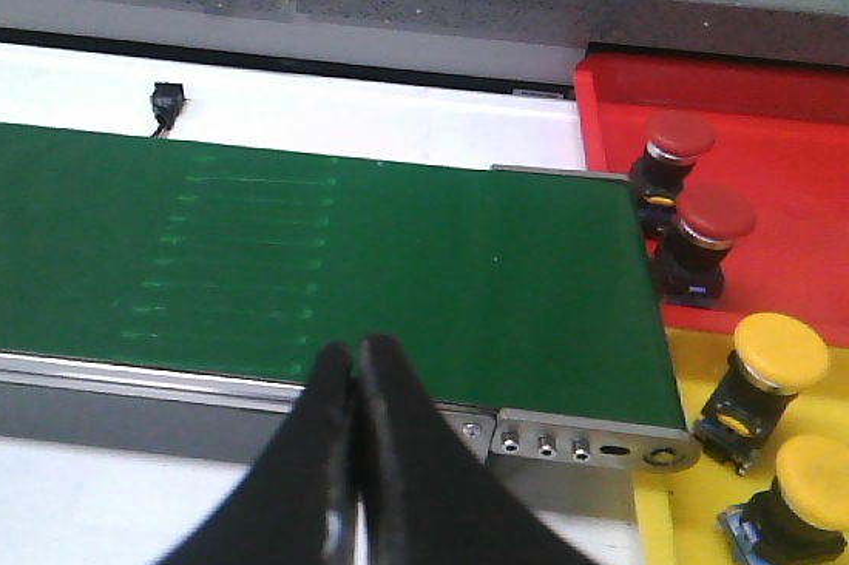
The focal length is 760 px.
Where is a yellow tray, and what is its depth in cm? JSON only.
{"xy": [686, 545], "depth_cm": 33.8}
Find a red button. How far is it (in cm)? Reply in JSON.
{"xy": [713, 210], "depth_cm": 38.2}
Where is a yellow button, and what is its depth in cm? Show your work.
Position in the image: (812, 463)
Endpoints: (812, 436), (812, 525)
Span in pixels = 525 - 436 = 89 px
Actual span ≈ 3.4 cm
Distance from the camera = focal length × actual span / span in pixels = 760 × 3.4 / 89 = 29.0 cm
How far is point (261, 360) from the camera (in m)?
0.325
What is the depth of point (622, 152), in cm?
53.7
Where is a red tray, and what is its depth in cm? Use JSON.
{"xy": [778, 118], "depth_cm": 56.5}
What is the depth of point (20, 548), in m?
0.335
